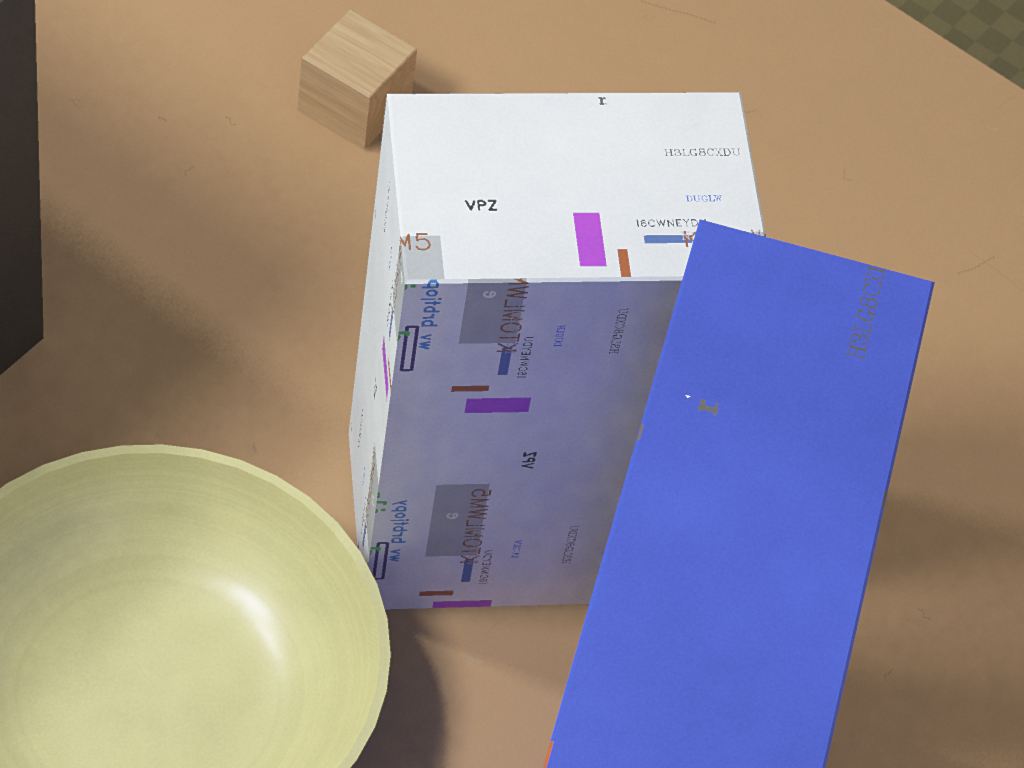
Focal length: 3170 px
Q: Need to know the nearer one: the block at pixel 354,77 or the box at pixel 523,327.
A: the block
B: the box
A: B
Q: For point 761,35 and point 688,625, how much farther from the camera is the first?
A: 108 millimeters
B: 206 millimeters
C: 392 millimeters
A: C
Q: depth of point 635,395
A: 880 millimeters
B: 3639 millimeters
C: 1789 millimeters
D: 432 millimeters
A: A
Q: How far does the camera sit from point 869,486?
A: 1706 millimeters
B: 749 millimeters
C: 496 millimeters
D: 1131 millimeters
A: B
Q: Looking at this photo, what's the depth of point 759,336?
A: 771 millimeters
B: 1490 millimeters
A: A
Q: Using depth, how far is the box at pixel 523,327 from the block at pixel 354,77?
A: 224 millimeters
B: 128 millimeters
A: A
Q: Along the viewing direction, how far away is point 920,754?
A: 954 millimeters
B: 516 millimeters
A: A
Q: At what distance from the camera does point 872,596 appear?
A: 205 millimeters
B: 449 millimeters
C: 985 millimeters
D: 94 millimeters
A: C
